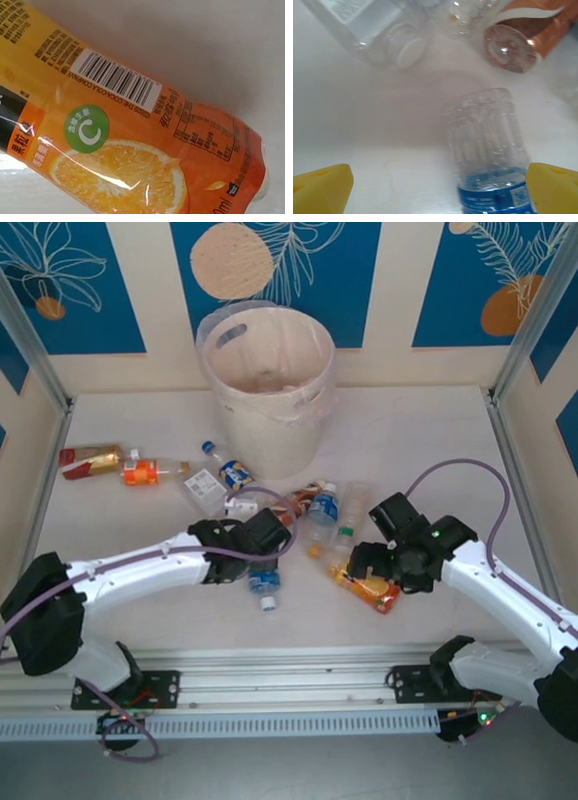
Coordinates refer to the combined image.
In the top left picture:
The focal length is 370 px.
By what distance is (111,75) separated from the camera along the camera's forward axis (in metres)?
0.138

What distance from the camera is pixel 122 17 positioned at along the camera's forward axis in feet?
0.563

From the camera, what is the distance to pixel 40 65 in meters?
0.129

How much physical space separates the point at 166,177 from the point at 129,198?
15mm

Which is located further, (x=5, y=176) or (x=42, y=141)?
(x=5, y=176)

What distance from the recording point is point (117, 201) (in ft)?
0.438

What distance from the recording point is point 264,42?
0.170 meters

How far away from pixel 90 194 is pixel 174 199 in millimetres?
31

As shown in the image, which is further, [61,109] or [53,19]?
[53,19]

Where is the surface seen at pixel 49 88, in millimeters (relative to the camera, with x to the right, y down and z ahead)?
(-33, -6, 128)

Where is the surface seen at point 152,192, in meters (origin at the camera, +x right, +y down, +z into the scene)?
(0.003, 0.029, 0.131)

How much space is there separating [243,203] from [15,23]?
103 mm

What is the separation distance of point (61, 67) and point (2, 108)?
2.5 cm

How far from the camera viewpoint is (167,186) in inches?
5.11

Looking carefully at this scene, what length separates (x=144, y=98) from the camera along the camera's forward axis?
0.445 ft

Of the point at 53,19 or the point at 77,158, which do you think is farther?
the point at 53,19

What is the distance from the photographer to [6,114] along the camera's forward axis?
0.128 meters
